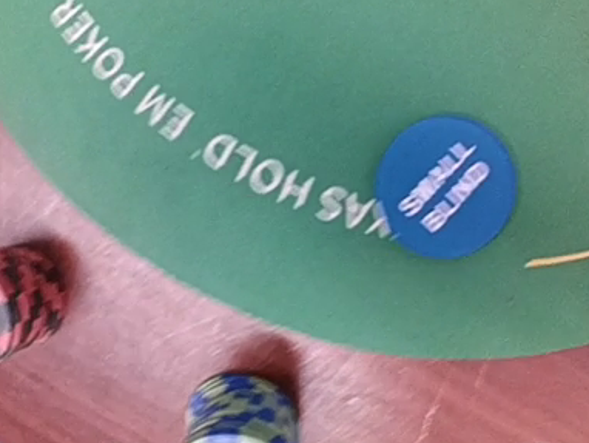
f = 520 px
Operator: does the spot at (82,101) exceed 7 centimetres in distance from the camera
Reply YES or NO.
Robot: YES.
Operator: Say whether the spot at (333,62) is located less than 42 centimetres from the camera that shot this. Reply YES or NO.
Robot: YES.
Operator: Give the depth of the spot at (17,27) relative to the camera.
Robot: Approximately 17.5 centimetres.
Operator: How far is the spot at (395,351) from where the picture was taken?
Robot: Approximately 18.4 centimetres.
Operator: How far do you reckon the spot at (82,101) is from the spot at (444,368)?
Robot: Approximately 16.7 centimetres.
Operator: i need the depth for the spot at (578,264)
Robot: Approximately 17.6 centimetres.
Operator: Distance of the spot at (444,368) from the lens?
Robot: Approximately 18.6 centimetres.
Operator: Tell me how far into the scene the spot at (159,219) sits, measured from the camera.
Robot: Approximately 18.2 centimetres.
